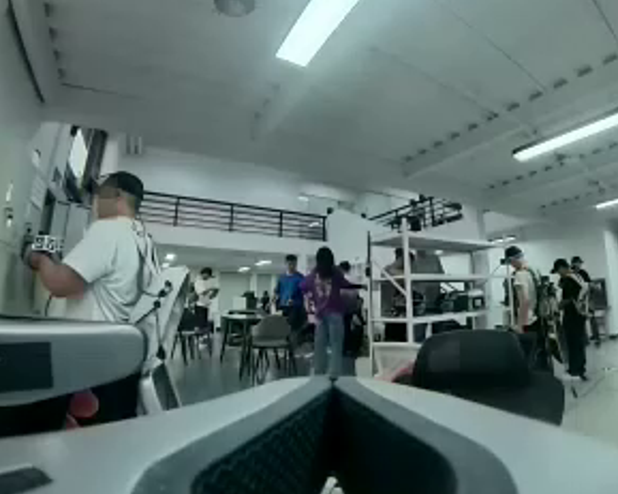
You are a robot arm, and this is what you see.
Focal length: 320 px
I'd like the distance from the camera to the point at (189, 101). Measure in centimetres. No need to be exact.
Depth: 265 cm.
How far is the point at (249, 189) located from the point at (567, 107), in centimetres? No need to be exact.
Best guess: 479 cm.
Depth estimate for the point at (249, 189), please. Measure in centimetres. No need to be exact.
Roughly 562 cm.
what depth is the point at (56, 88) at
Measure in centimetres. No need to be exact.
About 220 cm.
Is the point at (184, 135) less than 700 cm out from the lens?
Yes.
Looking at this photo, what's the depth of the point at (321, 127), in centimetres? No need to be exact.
It's 311 cm away.
